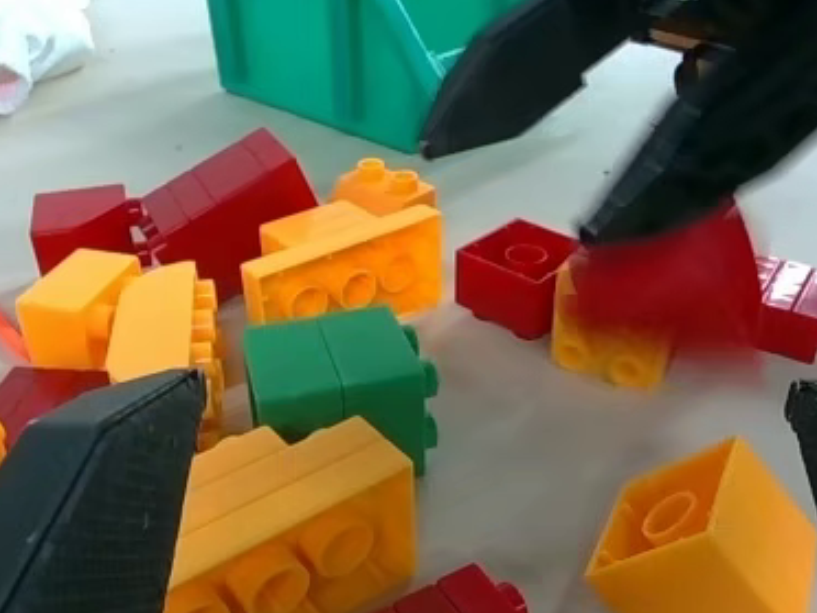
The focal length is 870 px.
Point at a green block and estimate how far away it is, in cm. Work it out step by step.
Location: (293, 381)
Edge pixels: (250, 387), (336, 373)
Span in the image = √((336 − 250)² + (387 − 373)²) = 87 px
Real span ≈ 1.8 cm
Distance = focal length × real span / span in the image = 870 × 1.8 / 87 = 18.0 cm
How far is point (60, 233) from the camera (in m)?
0.258
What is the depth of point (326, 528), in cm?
15.5
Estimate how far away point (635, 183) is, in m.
0.174
